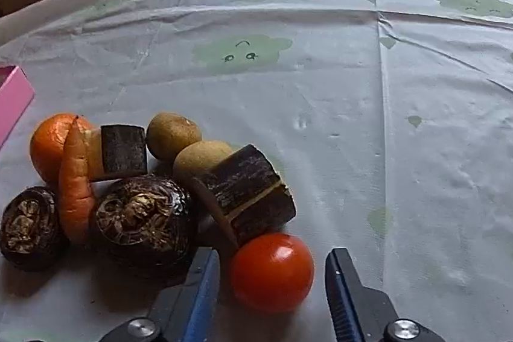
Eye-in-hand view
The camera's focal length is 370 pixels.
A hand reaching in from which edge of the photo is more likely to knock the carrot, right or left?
left
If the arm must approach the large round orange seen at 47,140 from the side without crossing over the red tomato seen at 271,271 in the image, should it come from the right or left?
left
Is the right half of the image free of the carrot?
yes
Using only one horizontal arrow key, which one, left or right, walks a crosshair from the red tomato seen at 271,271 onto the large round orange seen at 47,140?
left
